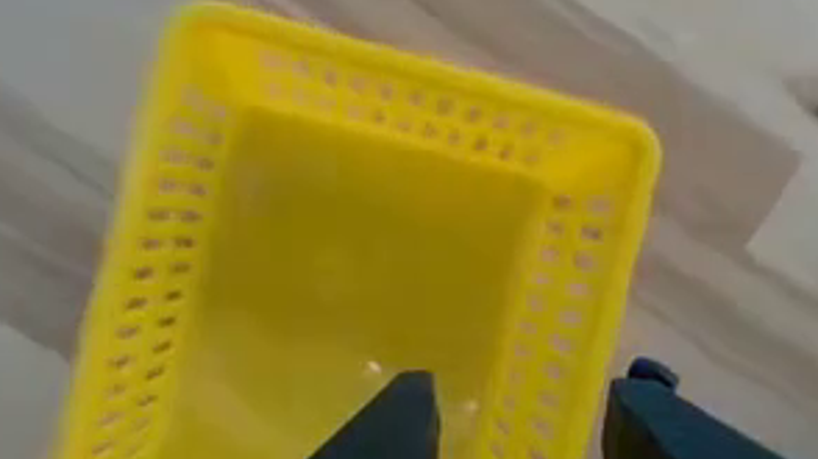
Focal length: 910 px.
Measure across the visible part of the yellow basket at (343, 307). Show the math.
Real size ≈ 11.3 cm
Edges: (87, 312), (586, 447)
Apparent size = √((586 - 87)² + (447 - 312)²) = 517 px
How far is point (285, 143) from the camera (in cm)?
25.2
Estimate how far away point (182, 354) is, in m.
0.25
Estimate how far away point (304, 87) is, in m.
0.22
